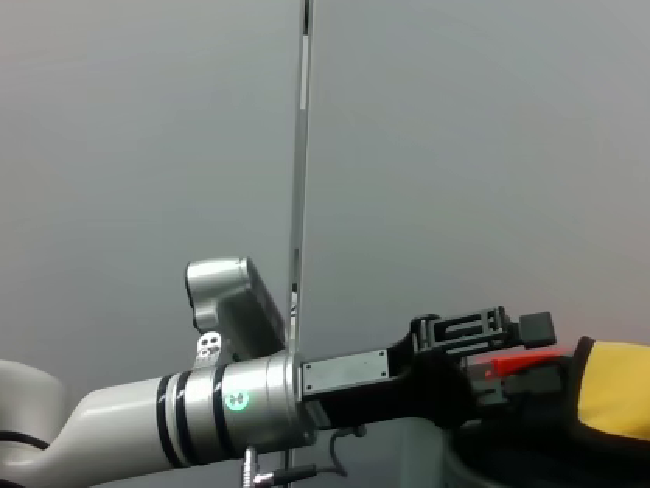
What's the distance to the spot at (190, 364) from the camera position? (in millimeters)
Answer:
740 mm
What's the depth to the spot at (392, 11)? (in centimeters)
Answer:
73.1 cm
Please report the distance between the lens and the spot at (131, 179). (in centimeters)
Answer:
71.5 cm
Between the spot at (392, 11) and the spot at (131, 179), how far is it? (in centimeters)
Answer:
23.6 cm
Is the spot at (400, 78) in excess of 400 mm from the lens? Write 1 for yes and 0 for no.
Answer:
1
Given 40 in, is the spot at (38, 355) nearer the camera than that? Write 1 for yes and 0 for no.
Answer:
1
